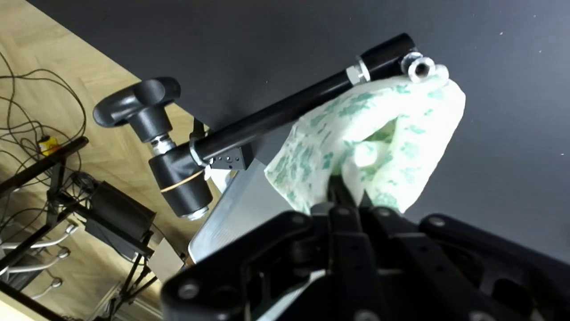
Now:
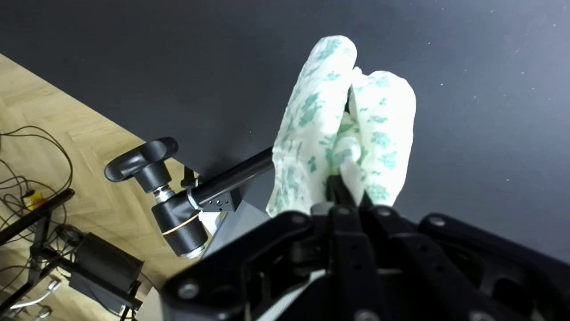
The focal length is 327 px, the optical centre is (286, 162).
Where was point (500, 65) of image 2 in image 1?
out of view
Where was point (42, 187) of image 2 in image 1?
[57, 134]
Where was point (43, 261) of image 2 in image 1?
[60, 206]
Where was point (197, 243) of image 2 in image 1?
[199, 204]
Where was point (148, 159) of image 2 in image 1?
[142, 102]
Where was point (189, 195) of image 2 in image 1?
[192, 148]
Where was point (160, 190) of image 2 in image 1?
[159, 140]
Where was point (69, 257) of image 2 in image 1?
[84, 203]
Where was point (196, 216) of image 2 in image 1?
[199, 173]
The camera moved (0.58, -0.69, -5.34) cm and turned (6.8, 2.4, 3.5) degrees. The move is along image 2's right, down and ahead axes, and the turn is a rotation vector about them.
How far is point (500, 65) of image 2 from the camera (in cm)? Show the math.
Match in image 1: out of view, so can't triangulate
Depth by eye ≈ 40.7 cm
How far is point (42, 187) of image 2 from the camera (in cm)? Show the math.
Match in image 1: (57, 134)
Lens distortion: small
Without the rotation = (57, 134) rotated by (-6.8, -2.4, -3.5) degrees = (36, 187)
Parallax in x = 36 - 42 = -6 px, too small to triangulate
Depth by eye ≈ 183.1 cm
